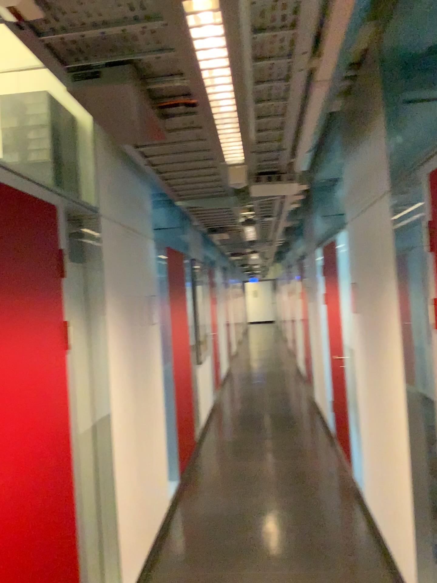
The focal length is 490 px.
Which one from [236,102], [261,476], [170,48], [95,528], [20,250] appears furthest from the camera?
[261,476]

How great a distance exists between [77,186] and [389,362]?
6.12 feet

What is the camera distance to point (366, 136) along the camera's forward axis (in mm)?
2582

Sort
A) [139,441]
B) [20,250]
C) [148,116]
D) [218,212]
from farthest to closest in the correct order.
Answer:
[218,212] → [139,441] → [20,250] → [148,116]

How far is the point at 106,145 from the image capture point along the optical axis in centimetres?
283

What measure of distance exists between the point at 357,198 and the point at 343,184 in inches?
17.8

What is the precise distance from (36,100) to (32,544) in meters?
1.89

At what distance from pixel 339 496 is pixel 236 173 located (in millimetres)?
2723

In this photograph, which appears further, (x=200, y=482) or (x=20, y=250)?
(x=200, y=482)

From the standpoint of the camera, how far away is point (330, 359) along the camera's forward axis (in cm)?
437

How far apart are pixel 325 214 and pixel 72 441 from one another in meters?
2.46

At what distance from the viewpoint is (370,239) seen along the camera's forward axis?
8.61 ft

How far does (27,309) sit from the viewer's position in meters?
1.76

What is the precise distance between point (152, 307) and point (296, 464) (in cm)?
205

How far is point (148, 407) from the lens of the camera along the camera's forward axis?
3545 mm

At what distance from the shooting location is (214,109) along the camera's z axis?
4.84 ft

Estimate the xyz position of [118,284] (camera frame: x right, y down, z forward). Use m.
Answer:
(-0.61, 0.00, 3.00)

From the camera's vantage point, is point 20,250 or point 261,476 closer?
point 20,250

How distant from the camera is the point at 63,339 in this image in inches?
81.1

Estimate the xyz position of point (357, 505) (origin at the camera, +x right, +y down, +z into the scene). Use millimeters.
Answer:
(1043, 1644, 3621)

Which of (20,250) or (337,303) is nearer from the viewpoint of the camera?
(20,250)

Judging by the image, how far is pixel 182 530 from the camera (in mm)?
3428

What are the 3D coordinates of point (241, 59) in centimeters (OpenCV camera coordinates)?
(6, -59, 126)
